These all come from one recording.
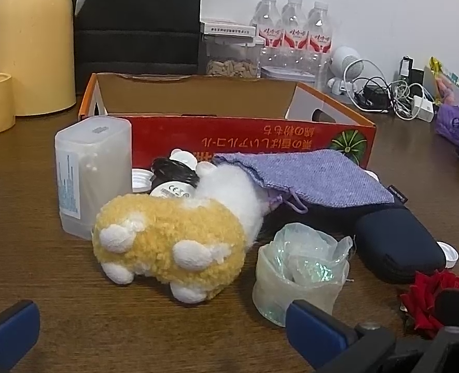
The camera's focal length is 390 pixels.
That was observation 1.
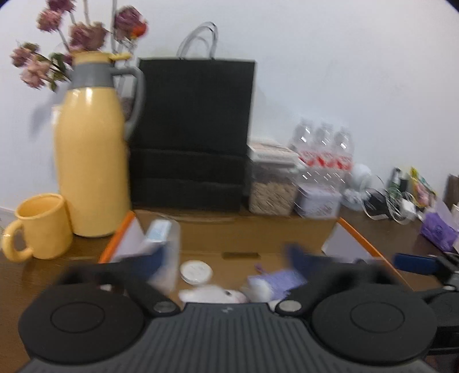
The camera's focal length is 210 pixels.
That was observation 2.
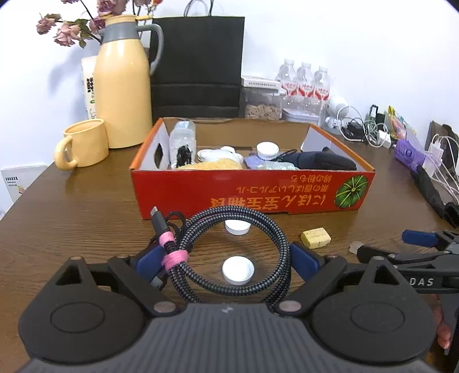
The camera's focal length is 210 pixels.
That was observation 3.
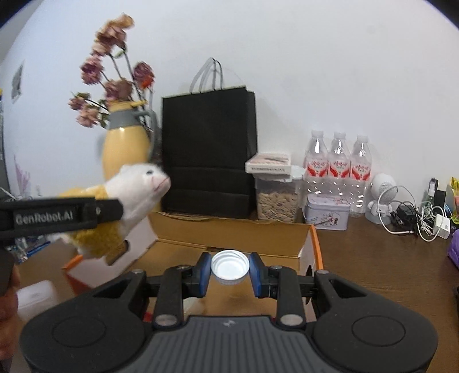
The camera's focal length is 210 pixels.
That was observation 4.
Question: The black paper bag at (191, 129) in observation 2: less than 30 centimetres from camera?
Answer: nope

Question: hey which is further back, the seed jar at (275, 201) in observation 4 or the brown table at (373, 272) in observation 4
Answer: the seed jar

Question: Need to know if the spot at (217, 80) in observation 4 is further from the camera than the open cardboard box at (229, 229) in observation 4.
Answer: yep

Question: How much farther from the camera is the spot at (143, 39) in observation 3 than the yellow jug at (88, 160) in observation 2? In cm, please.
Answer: 22.0 centimetres

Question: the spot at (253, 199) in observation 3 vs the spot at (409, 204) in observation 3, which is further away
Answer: the spot at (409, 204) in observation 3

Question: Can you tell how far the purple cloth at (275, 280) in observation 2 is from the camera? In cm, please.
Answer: 26.3 centimetres

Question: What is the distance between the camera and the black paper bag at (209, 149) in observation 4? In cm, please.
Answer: 52.0 centimetres

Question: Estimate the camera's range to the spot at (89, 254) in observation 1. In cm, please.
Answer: 27.4 centimetres

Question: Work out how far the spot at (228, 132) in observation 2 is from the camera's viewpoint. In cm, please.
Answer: 42.0 centimetres

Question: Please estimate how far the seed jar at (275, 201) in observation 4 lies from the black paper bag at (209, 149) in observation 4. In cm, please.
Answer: 20.6 centimetres

